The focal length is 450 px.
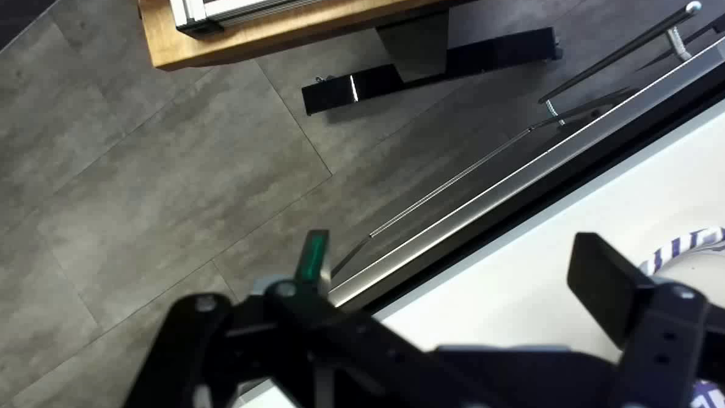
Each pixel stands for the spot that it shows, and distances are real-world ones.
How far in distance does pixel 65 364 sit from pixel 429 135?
1378mm

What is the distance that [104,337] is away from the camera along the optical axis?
1435 mm

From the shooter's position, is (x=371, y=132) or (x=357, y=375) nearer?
(x=357, y=375)

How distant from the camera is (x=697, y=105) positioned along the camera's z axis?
0.38 metres

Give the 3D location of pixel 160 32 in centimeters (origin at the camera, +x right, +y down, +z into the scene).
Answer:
(-22.1, -18.8, 49.0)

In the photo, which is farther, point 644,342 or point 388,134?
point 388,134

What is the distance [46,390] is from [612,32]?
200.0cm

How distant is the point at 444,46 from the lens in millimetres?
772

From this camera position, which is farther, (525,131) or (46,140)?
(46,140)

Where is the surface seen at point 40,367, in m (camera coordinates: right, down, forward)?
(-1.064, 0.541, 1.490)

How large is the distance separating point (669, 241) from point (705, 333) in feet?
1.02

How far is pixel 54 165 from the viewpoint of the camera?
141.6 cm

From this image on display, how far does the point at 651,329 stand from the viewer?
0.305 ft

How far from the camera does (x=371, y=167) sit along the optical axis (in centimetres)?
124.6

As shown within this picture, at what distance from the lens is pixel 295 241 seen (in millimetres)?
1303

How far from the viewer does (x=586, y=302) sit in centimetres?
14.8

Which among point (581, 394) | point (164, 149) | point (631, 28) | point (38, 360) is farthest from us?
point (38, 360)

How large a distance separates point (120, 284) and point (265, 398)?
1.18 m

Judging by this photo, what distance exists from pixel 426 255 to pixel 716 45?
0.31 meters

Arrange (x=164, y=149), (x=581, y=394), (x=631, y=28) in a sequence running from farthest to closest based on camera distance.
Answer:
(x=164, y=149), (x=631, y=28), (x=581, y=394)

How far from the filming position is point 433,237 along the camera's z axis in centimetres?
42.0

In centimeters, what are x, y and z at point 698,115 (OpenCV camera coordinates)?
(28.1, -7.4, 37.3)

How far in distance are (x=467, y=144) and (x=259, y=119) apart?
0.59m
